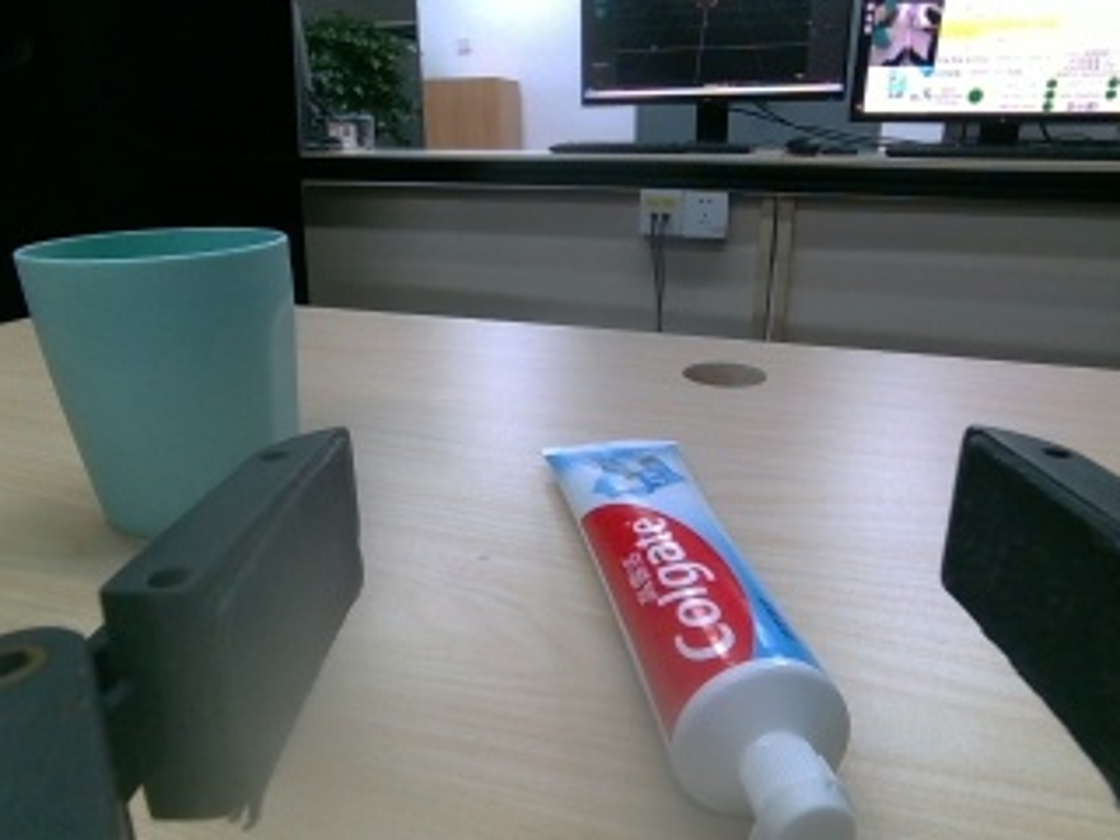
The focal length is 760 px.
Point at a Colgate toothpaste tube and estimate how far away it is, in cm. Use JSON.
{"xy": [740, 691], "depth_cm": 14.9}
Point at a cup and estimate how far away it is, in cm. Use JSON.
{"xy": [162, 306], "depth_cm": 23.6}
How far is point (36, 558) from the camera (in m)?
0.260
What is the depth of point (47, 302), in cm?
23.6
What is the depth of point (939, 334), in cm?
140.6
